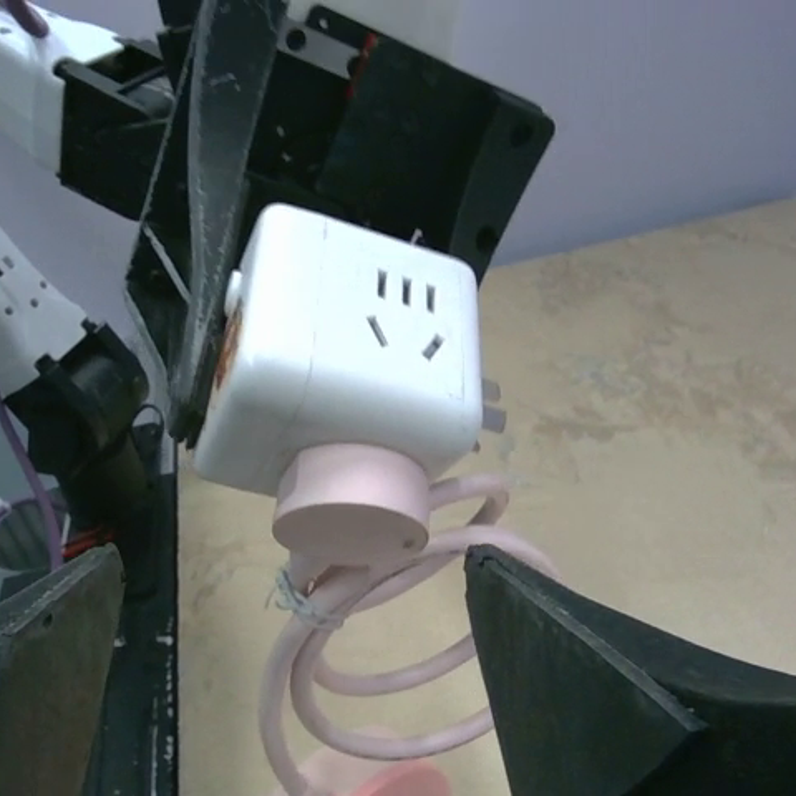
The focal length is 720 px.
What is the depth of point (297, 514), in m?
0.160
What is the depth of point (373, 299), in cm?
16.6
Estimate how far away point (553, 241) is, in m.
0.812
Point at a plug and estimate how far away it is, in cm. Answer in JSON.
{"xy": [345, 382], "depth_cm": 15.3}
